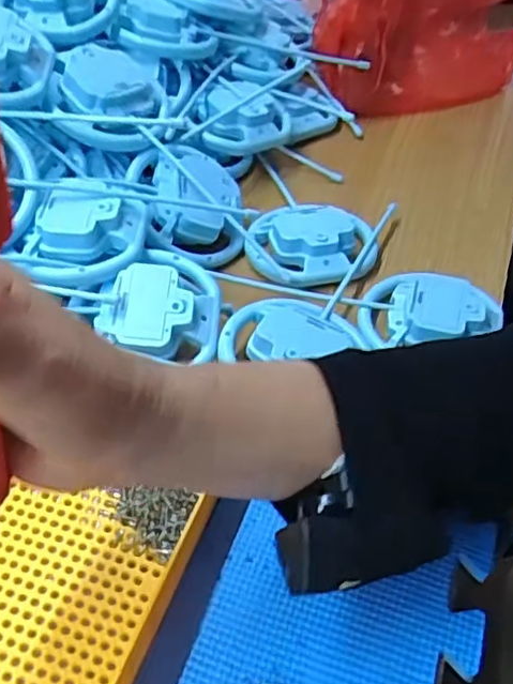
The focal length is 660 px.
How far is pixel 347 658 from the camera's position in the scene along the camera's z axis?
1.018ft

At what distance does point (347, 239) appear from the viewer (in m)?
0.540

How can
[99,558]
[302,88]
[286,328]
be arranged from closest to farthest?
[99,558] < [286,328] < [302,88]

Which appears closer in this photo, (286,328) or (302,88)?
(286,328)

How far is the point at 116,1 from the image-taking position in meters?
0.646

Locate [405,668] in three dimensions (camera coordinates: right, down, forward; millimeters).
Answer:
(72, 158, 308)

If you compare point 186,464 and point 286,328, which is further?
point 286,328

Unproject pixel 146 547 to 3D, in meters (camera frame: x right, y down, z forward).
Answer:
(-0.058, 0.108, 0.336)

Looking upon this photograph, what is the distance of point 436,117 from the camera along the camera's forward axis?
2.469 feet

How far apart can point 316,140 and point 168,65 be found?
0.163m

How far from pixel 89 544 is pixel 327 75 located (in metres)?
0.563

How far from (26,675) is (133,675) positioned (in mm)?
49

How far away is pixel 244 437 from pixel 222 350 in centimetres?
19.1

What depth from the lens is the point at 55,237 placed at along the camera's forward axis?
1.445 ft

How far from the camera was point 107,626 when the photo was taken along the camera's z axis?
306mm

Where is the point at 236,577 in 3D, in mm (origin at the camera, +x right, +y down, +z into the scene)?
(-11, 124, 338)

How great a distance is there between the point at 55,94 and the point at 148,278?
0.657ft

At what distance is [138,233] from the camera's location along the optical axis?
18.48 inches

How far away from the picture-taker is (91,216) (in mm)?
458

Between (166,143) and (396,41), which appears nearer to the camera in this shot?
(166,143)

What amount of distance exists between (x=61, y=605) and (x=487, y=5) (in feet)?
2.761

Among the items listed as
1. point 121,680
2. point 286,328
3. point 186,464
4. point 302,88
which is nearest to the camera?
point 186,464

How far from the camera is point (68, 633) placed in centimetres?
30.3
